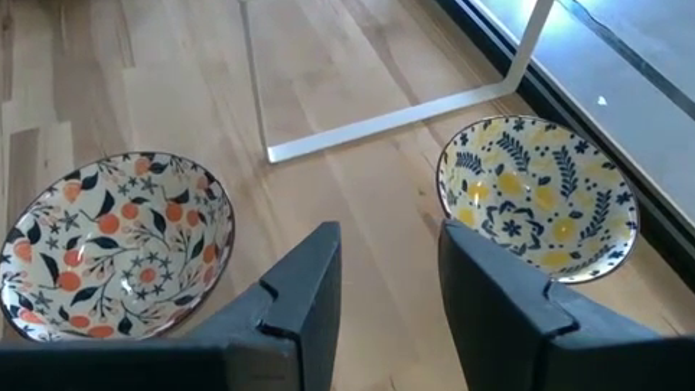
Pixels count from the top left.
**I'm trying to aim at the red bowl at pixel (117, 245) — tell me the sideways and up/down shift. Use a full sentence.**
The lateral and vertical move bringing the gripper in line with the red bowl at pixel (117, 245) is 6.2 inches to the left and 3.8 inches down.

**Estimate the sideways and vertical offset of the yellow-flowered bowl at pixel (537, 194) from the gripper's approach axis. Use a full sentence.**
Aligning the claw with the yellow-flowered bowl at pixel (537, 194) in the gripper's own frame takes 4.7 inches to the right and 3.2 inches down.

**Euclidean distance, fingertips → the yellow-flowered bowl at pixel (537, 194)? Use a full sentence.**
The yellow-flowered bowl at pixel (537, 194) lies roughly 9.8 inches from the fingertips.

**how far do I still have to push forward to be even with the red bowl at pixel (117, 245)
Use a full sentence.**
Ignoring sideways offset, the red bowl at pixel (117, 245) is ahead of the fingertips along the gripper's pointing direction by 6.2 inches.

